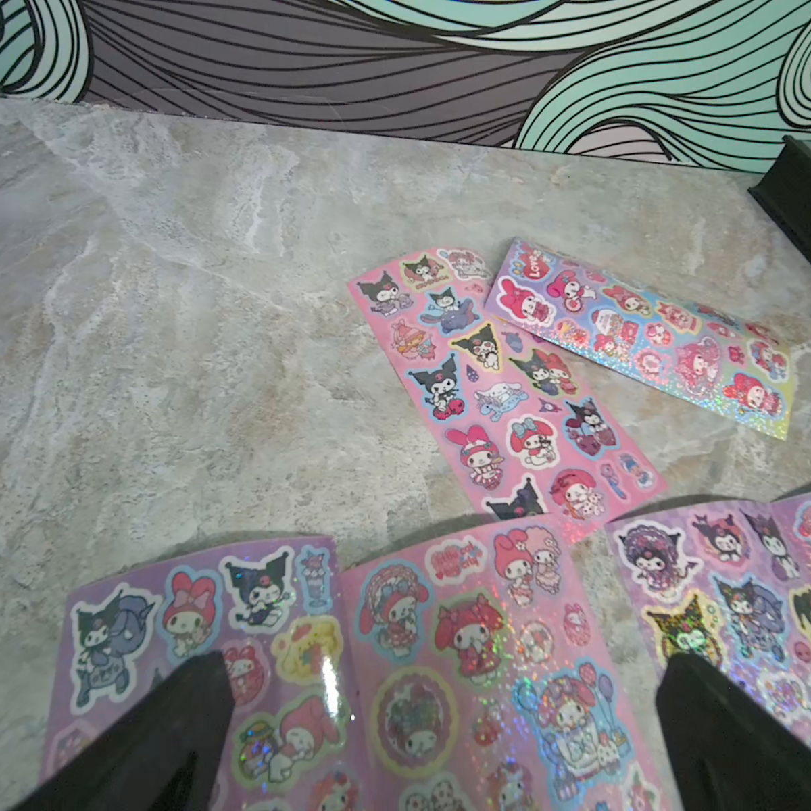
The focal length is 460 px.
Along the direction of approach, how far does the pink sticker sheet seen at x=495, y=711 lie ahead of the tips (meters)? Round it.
0.03
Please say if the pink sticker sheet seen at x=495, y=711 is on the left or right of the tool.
right
